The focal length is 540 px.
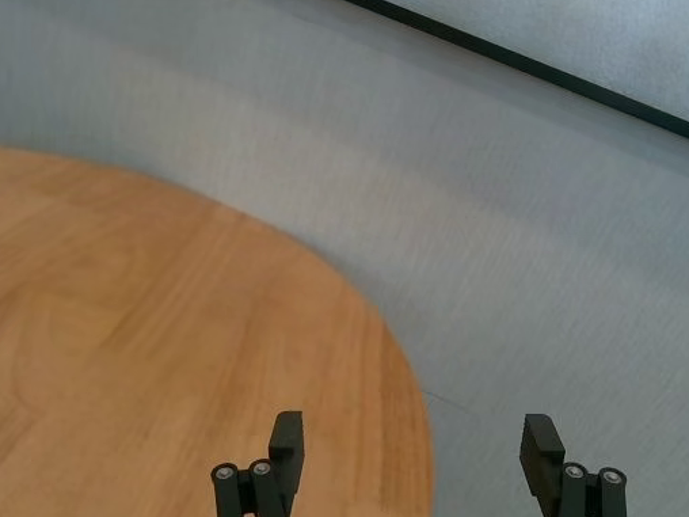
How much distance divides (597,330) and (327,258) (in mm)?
294

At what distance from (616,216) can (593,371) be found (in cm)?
16.9

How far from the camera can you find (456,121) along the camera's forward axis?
1.645 ft

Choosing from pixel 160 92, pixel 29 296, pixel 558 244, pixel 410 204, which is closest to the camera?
pixel 29 296

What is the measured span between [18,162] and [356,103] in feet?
1.115

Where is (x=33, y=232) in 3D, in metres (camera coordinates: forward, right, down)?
(0.453, -0.254, -0.021)

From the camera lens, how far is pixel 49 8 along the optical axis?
0.599 metres

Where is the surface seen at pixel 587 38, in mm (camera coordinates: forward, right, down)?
(426, 196, -177)

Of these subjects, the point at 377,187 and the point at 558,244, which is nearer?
the point at 558,244

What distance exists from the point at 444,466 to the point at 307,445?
374mm

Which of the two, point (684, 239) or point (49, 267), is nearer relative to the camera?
point (49, 267)

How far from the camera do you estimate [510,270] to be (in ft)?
1.752

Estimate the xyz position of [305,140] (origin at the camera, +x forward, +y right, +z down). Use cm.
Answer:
(55.8, -3.9, -12.0)

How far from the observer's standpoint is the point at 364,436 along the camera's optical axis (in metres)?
0.357

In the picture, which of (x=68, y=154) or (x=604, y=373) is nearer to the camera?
(x=604, y=373)

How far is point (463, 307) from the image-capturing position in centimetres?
56.6

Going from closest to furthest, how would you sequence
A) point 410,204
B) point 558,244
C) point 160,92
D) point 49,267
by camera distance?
point 49,267 → point 558,244 → point 410,204 → point 160,92

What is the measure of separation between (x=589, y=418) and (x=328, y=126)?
1.373 ft

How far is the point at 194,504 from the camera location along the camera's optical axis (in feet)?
0.913

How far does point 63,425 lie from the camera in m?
0.298

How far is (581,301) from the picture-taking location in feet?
1.709

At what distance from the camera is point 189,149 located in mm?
606

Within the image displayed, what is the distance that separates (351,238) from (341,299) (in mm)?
94
